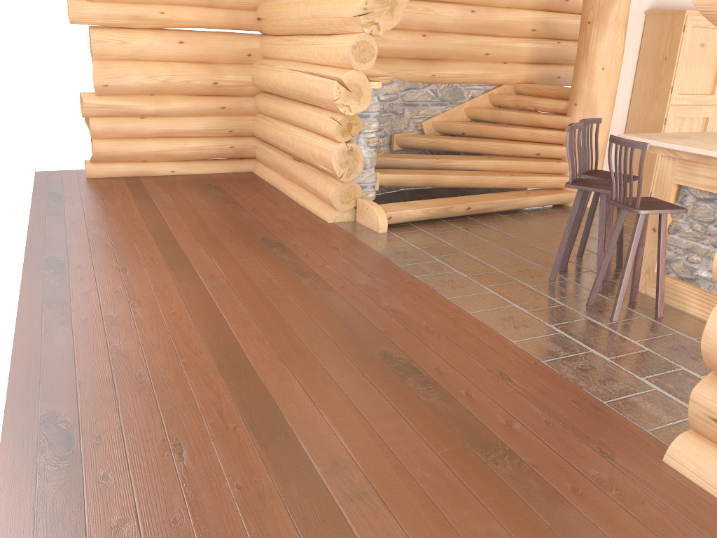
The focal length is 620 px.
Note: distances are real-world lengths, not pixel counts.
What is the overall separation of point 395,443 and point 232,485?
822 millimetres

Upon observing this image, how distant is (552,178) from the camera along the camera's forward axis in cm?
786

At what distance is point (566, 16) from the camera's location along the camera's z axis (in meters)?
8.73

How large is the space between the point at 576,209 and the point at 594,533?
125 inches

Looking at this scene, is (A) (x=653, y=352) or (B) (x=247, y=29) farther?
(B) (x=247, y=29)

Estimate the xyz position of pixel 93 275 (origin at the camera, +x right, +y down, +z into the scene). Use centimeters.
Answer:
(-217, 5, 509)

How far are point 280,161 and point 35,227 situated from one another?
3215mm

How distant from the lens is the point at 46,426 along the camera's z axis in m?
3.10

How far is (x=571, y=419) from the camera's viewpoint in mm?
3348

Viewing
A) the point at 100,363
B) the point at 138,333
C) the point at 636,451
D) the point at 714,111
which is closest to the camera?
the point at 636,451

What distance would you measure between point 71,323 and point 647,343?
12.9ft

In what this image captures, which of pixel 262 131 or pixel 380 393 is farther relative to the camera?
pixel 262 131

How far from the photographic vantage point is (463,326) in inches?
175

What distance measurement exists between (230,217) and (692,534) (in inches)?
215

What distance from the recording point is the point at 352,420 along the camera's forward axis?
3.26 meters

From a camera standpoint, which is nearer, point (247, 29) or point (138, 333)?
point (138, 333)

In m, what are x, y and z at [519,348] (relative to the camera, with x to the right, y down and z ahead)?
(1.07, 0.53, 4.14)

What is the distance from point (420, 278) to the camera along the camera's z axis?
5328mm

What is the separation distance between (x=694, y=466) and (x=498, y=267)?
2.95 metres

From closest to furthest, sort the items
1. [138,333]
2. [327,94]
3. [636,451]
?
[636,451]
[138,333]
[327,94]

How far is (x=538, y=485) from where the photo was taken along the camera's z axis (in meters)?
2.83

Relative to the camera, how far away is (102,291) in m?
4.79

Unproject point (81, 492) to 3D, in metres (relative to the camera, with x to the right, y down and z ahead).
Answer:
(-1.19, 0.96, 2.67)
